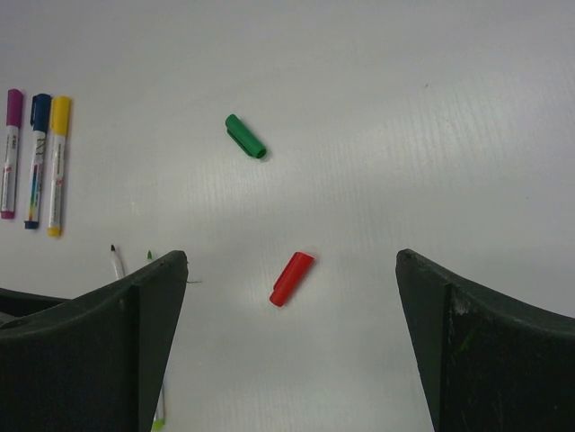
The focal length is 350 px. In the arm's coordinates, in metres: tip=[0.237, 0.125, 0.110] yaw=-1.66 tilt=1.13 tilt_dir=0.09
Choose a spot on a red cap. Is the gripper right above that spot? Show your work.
Red cap: at (300, 263)
Spot straight below the gripper: (344, 271)
Gap right in the picture ≈ -0.028 m
Gap up in the picture ≈ 0.006 m
Picture right, in the arm's axes = (cos(yaw), sin(yaw)) = (cos(-1.66), sin(-1.66)) = (-0.089, -0.996)
Picture up, in the arm's axes = (-sin(yaw), cos(yaw)) = (0.996, -0.089)
Move = gap right * picture right + gap up * picture up = -0.028 * (-0.089, -0.996) + 0.006 * (0.996, -0.089) = (0.008, 0.027) m
New position = tip + move = (0.237, 0.125) + (0.008, 0.027) = (0.245, 0.152) m
Length of the move = sqrt(0.008^2 + 0.027^2) = 0.028 m
Lined up (within 0.02 m)? 0.028 >= 0.02, so no
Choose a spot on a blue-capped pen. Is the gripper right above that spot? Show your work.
Blue-capped pen: at (40, 101)
Spot straight below the gripper: (344, 271)
Gap right in the picture ≈ -0.303 m
Gap up in the picture ≈ 0.180 m
Picture right, in the arm's axes = (cos(yaw), sin(yaw)) = (cos(-1.66), sin(-1.66)) = (-0.089, -0.996)
Picture up, in the arm's axes = (-sin(yaw), cos(yaw)) = (0.996, -0.089)
Move = gap right * picture right + gap up * picture up = -0.303 * (-0.089, -0.996) + 0.180 * (0.996, -0.089) = (0.206, 0.286) m
New position = tip + move = (0.237, 0.125) + (0.206, 0.286) = (0.443, 0.411) m
Length of the move = sqrt(0.206^2 + 0.286^2) = 0.352 m
Lined up (within 0.02 m)? 0.352 >= 0.02, so no
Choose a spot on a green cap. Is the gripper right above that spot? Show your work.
Green cap: at (244, 139)
Spot straight below the gripper: (344, 271)
Gap right in the picture ≈ -0.069 m
Gap up in the picture ≈ 0.100 m
Picture right, in the arm's axes = (cos(yaw), sin(yaw)) = (cos(-1.66), sin(-1.66)) = (-0.089, -0.996)
Picture up, in the arm's axes = (-sin(yaw), cos(yaw)) = (0.996, -0.089)
Move = gap right * picture right + gap up * picture up = -0.069 * (-0.089, -0.996) + 0.100 * (0.996, -0.089) = (0.106, 0.060) m
New position = tip + move = (0.237, 0.125) + (0.106, 0.060) = (0.343, 0.185) m
Length of the move = sqrt(0.106^2 + 0.060^2) = 0.122 m
Lined up (within 0.02 m)? 0.122 >= 0.02, so no
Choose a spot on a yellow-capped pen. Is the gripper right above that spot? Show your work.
Yellow-capped pen: at (60, 103)
Spot straight below the gripper: (344, 271)
Gap right in the picture ≈ -0.274 m
Gap up in the picture ≈ 0.171 m
Picture right, in the arm's axes = (cos(yaw), sin(yaw)) = (cos(-1.66), sin(-1.66)) = (-0.089, -0.996)
Picture up, in the arm's axes = (-sin(yaw), cos(yaw)) = (0.996, -0.089)
Move = gap right * picture right + gap up * picture up = -0.274 * (-0.089, -0.996) + 0.171 * (0.996, -0.089) = (0.195, 0.258) m
New position = tip + move = (0.237, 0.125) + (0.195, 0.258) = (0.432, 0.383) m
Length of the move = sqrt(0.195^2 + 0.258^2) = 0.323 m
Lined up (within 0.02 m)? 0.323 >= 0.02, so no
